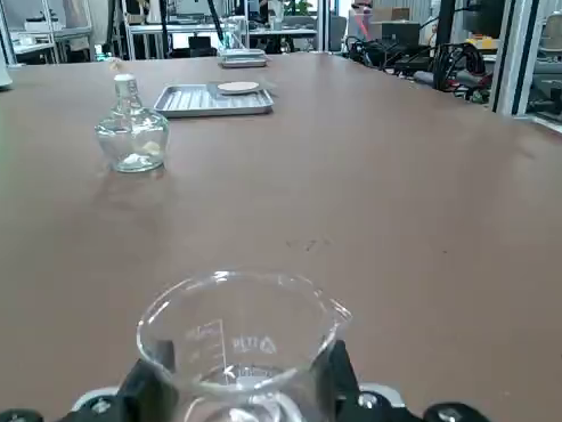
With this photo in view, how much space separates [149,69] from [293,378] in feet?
4.48

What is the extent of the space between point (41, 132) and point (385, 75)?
810 millimetres

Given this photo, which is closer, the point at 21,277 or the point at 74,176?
the point at 21,277

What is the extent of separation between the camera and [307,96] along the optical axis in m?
0.85

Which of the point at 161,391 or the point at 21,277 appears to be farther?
the point at 21,277

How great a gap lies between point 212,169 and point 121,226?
0.15 m

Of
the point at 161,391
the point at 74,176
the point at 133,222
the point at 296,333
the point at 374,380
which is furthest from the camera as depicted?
the point at 74,176

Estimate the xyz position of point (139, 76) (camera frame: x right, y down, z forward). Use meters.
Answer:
(-0.383, -0.363, 1.177)

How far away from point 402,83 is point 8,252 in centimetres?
88.1

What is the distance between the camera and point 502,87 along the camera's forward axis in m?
0.66

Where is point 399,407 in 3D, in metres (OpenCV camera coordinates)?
(0.030, 0.051, 0.115)

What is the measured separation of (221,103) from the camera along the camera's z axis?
75.8cm

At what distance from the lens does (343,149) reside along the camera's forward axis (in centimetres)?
53.3

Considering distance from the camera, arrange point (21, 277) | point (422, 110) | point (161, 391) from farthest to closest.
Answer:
point (422, 110) > point (21, 277) > point (161, 391)

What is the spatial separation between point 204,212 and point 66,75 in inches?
43.25

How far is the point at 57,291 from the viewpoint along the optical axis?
0.884 feet

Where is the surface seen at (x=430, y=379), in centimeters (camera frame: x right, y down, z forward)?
(6.8, 7.7, 20.4)

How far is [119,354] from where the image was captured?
220mm

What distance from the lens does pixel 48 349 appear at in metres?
0.22

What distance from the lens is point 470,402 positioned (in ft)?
0.63

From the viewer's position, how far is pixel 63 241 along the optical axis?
12.91 inches

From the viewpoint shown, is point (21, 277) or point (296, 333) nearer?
point (296, 333)

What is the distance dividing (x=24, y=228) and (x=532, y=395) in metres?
0.36
